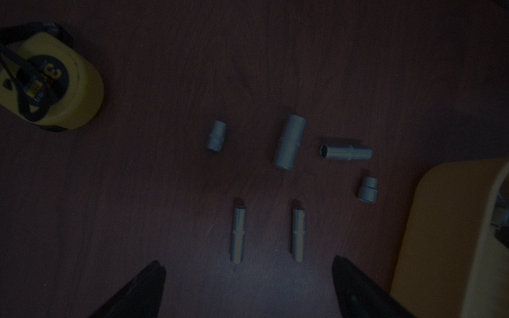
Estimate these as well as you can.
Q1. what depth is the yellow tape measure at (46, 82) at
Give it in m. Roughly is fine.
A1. Close to 0.12 m.

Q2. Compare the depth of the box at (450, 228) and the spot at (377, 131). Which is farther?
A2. The spot at (377, 131) sits farther back.

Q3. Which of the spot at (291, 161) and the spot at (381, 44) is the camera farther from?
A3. The spot at (381, 44) is the farther one.

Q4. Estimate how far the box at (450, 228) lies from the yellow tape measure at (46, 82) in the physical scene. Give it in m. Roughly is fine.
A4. 0.33 m

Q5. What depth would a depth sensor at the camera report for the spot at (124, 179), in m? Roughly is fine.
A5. 0.15 m or so.

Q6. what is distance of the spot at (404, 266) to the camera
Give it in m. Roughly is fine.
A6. I'd estimate 0.18 m.

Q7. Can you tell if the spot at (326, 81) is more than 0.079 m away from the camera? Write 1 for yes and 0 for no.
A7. 1

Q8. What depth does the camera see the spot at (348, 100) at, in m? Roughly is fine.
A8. Estimated at 0.19 m.

